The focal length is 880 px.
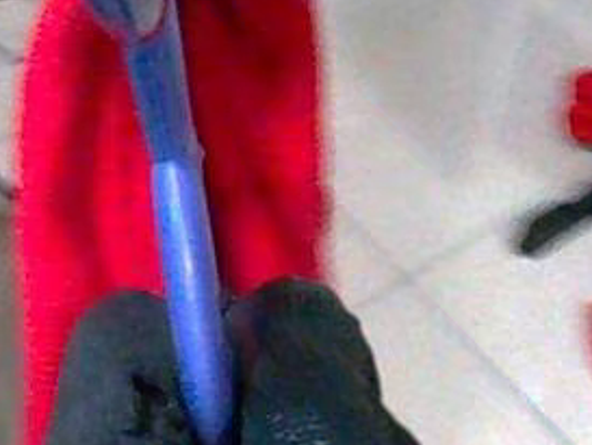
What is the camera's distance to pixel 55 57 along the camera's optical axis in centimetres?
10.5

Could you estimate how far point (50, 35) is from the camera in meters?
0.104

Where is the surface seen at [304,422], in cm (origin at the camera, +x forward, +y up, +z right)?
(6.8, -1.5, 0.1)

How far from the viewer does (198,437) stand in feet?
0.239

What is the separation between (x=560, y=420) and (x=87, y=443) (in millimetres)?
938

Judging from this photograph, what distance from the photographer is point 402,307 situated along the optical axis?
1.037 meters

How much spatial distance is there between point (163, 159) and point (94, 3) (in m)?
0.017

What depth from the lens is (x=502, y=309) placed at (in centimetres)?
103.4

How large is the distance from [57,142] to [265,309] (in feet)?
0.134

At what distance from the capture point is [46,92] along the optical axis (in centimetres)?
10.6

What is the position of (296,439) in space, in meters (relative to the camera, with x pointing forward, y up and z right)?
(0.066, -0.016, 0.000)

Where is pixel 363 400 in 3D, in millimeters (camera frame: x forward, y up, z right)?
(72, -14, 5)

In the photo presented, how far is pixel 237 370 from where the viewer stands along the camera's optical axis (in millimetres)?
79

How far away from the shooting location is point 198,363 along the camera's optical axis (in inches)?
2.99

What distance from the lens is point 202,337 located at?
0.077 m
